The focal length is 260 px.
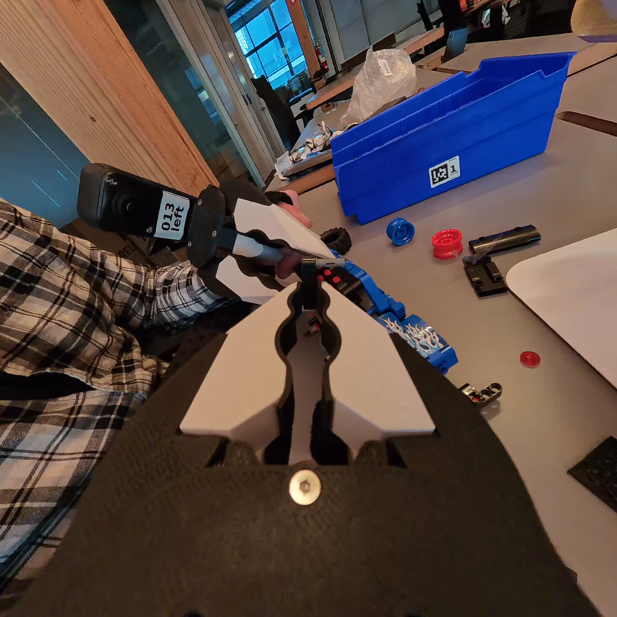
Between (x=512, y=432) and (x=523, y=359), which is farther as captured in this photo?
(x=523, y=359)

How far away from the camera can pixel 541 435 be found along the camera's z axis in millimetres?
159

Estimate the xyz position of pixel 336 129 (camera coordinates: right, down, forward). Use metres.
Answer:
(0.111, -0.715, 1.035)

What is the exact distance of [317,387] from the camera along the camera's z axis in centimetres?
25.1

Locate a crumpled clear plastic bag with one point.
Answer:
(384, 76)

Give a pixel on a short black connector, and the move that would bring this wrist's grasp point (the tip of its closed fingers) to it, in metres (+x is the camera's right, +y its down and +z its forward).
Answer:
(484,394), offset (0.121, 0.074, 0.026)

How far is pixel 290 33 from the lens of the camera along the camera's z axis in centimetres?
498.1

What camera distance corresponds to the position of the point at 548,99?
12.44 inches

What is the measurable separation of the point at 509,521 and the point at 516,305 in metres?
0.23

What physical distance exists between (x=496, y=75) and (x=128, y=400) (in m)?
0.70

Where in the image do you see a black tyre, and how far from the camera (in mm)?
(335, 239), 417 mm

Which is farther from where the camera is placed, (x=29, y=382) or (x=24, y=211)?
(x=24, y=211)

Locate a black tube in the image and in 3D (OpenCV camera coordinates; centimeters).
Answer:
(504, 237), at (20.1, -7.2, 26.5)

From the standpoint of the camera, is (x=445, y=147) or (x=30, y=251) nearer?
(x=30, y=251)

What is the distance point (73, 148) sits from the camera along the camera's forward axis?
1.68 meters

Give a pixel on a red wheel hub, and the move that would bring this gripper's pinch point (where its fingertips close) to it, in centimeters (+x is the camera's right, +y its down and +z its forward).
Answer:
[447, 243], offset (15.8, -5.9, 14.3)

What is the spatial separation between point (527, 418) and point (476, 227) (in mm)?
232

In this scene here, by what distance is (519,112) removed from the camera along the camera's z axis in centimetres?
32.5

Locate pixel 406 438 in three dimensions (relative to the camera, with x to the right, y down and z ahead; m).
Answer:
(0.023, 0.031, 0.062)

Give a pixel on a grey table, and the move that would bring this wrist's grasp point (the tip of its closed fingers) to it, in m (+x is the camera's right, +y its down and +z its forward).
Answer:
[472, 337], offset (0.139, 0.040, 0.067)

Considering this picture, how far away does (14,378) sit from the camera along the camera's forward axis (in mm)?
219

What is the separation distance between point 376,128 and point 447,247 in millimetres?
359

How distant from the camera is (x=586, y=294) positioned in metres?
0.20
